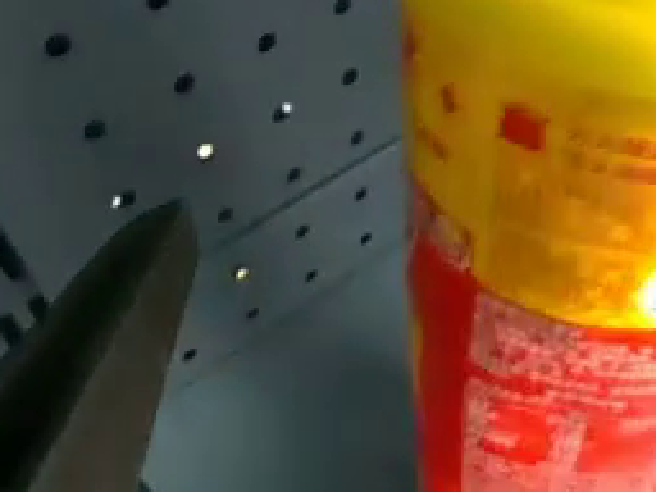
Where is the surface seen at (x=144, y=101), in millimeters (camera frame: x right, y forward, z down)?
(-48, 237, -38)

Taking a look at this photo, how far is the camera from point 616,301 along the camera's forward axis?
103mm

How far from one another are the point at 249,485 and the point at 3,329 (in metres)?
0.090

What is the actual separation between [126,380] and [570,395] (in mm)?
62

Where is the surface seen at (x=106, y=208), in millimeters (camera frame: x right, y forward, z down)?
(-60, 247, -10)

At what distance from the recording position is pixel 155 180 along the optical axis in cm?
25.2

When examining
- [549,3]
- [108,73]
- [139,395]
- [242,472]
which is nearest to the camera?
[549,3]

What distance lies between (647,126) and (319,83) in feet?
0.643

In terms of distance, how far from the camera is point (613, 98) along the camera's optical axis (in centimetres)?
8.0

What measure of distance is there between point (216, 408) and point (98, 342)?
0.681ft

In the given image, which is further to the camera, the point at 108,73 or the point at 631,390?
the point at 108,73

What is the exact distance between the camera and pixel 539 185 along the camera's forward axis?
94 millimetres

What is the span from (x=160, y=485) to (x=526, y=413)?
0.613ft

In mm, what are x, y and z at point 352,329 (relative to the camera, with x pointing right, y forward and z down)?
(10, 315, 31)

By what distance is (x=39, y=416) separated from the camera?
9.2cm

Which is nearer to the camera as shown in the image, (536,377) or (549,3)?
(549,3)

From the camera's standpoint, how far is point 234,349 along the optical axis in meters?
0.307

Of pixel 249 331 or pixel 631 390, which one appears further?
pixel 249 331

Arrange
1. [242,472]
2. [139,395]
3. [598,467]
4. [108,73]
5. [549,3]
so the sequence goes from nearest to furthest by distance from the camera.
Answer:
[549,3], [139,395], [598,467], [108,73], [242,472]

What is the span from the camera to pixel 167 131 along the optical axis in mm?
246

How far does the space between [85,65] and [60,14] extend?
0.015 metres

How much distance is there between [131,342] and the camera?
4.21 inches

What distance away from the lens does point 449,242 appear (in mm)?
114
